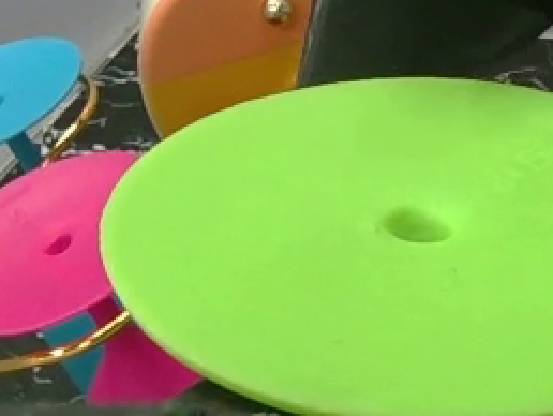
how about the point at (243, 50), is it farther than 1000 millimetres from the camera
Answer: nope
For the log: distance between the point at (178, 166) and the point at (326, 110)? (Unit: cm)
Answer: about 2.5 centimetres
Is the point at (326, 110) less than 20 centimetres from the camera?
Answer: yep
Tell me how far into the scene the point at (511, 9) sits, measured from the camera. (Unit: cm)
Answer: about 18.7 centimetres
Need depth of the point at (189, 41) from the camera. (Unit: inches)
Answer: about 23.9 inches
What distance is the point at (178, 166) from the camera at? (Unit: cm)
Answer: about 10.6 centimetres
